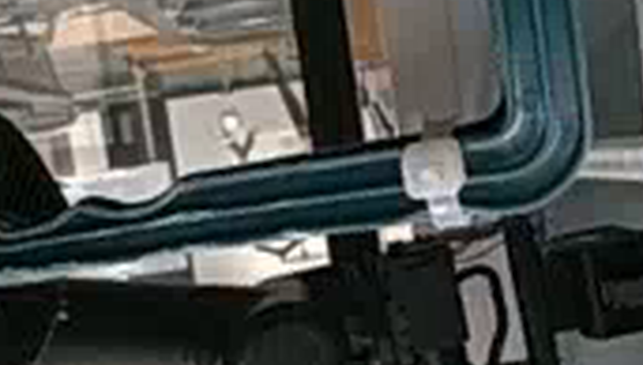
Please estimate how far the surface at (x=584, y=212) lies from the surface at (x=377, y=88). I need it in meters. around 0.196 meters
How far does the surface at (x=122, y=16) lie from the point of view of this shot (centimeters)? around 73.9 centimeters
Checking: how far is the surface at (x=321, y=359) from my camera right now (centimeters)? around 45.6 centimeters
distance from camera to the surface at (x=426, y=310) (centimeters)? around 48.8 centimeters
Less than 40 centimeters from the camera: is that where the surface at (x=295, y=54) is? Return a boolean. false
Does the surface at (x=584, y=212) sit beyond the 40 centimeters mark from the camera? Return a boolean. true
